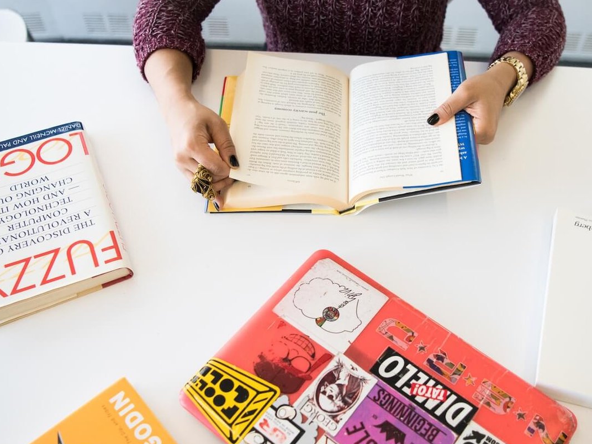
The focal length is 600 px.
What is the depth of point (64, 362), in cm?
57.7
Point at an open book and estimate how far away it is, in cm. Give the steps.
Pixel: (344, 133)
Edges: (233, 139), (471, 126)
Apparent size = sqrt((471 - 233)^2 + (139 - 126)^2) = 238 px
Real size: about 27.2 cm
Distance = focal length * real size / apparent size = 600 * 27.2 / 238 = 68.6 cm
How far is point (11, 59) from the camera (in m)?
0.770
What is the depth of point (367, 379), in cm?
55.9
